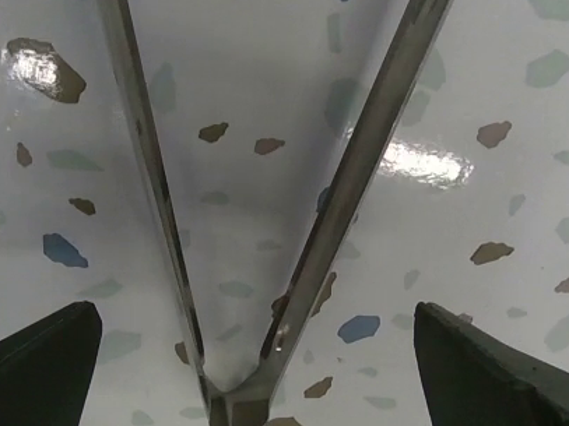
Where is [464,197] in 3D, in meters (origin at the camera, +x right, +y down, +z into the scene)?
(0.059, -0.005, 0.178)

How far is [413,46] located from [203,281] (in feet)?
0.319

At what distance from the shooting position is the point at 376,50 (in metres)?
0.152

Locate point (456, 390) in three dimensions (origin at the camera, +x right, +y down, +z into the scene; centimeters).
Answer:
(3.6, 3.7, 11.3)

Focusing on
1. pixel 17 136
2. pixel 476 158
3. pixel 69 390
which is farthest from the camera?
pixel 476 158

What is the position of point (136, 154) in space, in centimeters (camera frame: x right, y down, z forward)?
(-4.3, -1.7, 15.7)

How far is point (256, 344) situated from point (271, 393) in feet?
0.082

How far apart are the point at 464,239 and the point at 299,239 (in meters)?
0.057

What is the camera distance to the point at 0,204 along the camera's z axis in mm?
159

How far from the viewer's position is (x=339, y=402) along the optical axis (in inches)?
8.47

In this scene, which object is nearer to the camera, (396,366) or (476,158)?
(476,158)

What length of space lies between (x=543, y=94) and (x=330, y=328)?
0.104 meters

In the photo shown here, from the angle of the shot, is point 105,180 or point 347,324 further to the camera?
point 347,324

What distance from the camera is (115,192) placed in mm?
161

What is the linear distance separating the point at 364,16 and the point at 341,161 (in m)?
0.042

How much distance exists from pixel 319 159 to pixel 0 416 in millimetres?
107

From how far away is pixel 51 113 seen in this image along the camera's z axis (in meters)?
0.148

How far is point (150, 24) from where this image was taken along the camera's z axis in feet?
0.463

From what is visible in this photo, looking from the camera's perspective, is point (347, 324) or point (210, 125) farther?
point (347, 324)

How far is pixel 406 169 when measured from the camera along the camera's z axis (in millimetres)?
170

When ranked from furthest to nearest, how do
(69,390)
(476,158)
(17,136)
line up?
(476,158) → (17,136) → (69,390)

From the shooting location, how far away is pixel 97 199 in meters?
0.162

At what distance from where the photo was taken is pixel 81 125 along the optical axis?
151 mm
